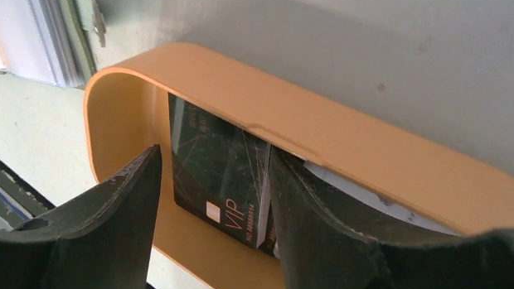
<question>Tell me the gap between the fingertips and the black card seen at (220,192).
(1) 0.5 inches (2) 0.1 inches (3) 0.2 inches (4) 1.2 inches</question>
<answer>(4)</answer>
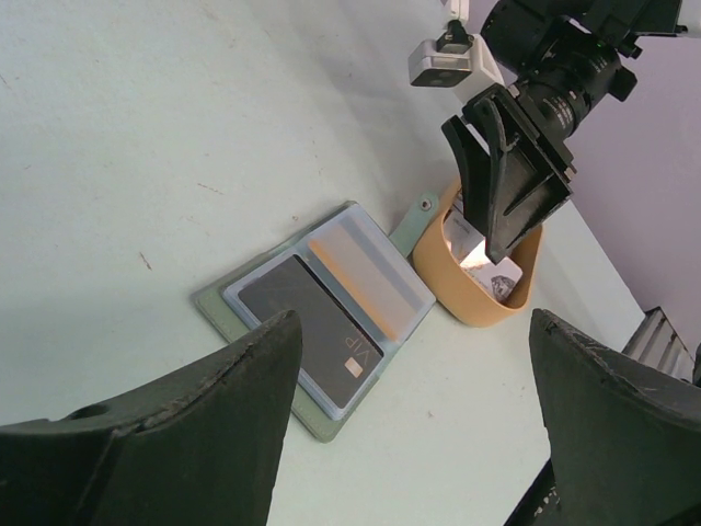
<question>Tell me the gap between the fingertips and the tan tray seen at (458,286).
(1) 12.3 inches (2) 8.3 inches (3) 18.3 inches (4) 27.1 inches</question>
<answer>(2)</answer>
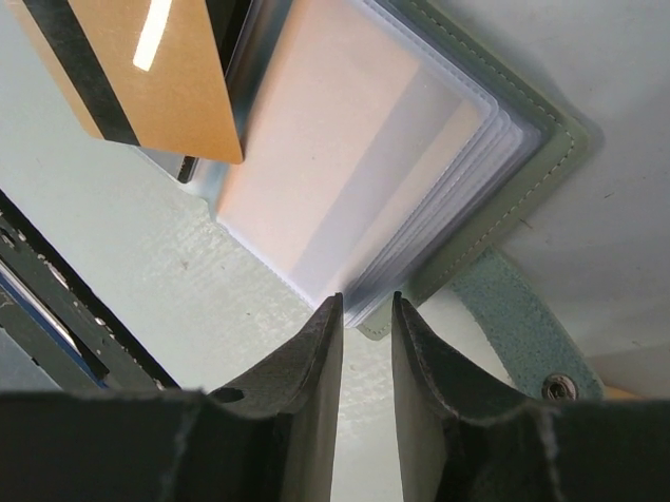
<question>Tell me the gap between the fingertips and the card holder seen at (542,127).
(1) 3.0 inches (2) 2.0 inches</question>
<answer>(1)</answer>
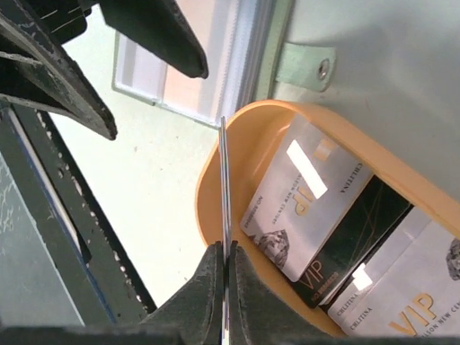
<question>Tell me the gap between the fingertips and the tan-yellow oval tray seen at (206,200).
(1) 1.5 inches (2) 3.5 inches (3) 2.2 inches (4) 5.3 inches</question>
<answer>(2)</answer>
